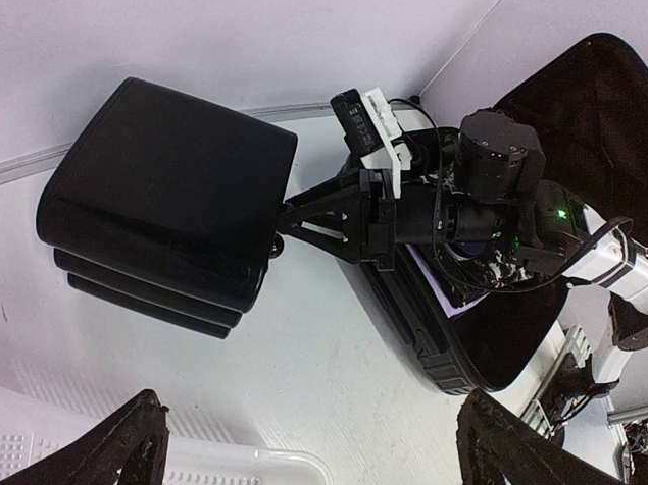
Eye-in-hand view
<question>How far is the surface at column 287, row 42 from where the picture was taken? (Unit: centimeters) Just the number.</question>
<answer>49.8</answer>
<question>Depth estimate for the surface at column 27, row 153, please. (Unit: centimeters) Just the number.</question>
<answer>37.3</answer>
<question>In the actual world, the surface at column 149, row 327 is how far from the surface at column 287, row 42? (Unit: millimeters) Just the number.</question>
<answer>467</answer>
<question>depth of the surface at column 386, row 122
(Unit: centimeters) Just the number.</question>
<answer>26.2</answer>
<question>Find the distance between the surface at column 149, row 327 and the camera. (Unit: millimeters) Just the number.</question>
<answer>363</answer>
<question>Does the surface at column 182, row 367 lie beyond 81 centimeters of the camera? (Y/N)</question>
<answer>N</answer>
